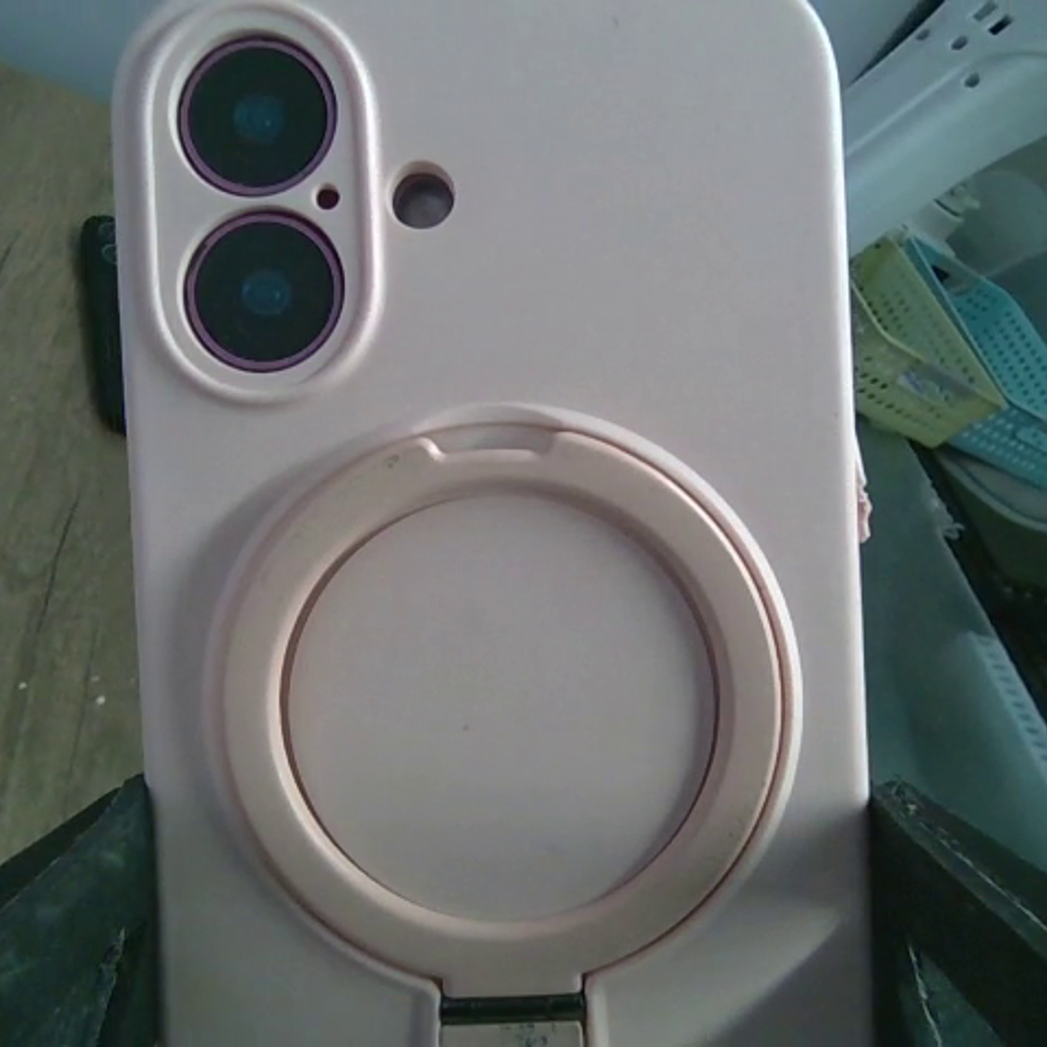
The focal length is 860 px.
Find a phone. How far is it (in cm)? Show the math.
Pixel: (485, 273)
Endpoints: (135, 538), (854, 510)
Apparent size = sqrt((854 - 135)^2 + (538 - 510)^2) = 720 px
True size: about 7.1 cm
Distance = focal length * true size / apparent size = 860 * 7.1 / 720 = 8.5 cm
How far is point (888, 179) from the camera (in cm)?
35.2
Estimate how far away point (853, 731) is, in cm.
8.5
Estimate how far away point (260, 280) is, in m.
0.082
